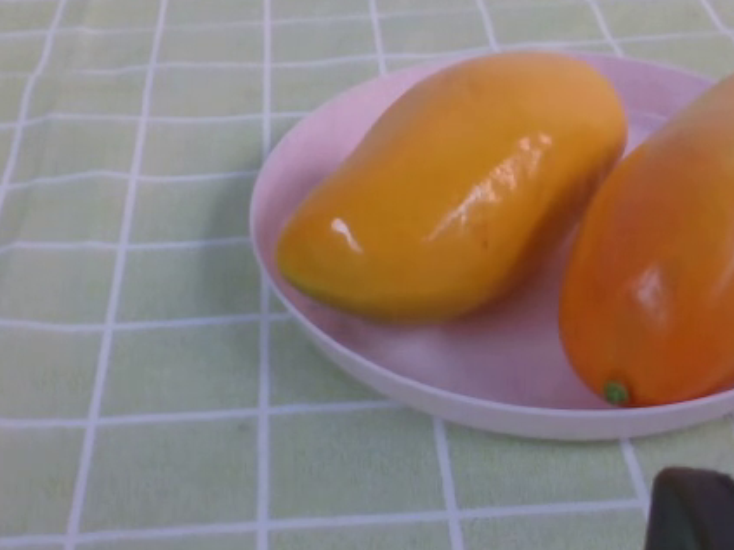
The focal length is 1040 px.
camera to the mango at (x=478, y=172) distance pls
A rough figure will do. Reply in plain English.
I'd estimate 11 inches.
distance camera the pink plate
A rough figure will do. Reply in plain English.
The pink plate sits about 11 inches away.
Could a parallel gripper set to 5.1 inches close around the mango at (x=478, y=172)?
yes
